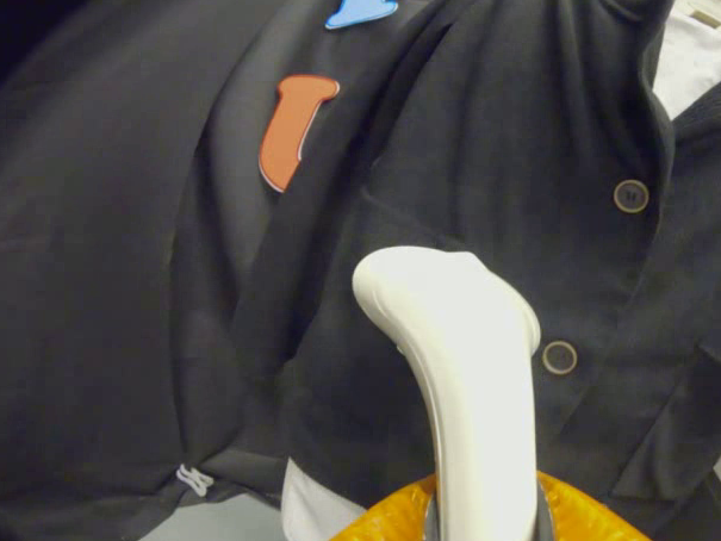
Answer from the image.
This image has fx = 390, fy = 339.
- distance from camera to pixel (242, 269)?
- 85.6 centimetres
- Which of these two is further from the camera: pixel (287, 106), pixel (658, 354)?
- pixel (287, 106)
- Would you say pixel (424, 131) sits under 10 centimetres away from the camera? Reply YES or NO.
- NO
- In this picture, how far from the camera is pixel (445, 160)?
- 23.2 centimetres
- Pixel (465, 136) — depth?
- 22.6 centimetres
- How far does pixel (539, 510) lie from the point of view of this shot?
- 8.4 centimetres
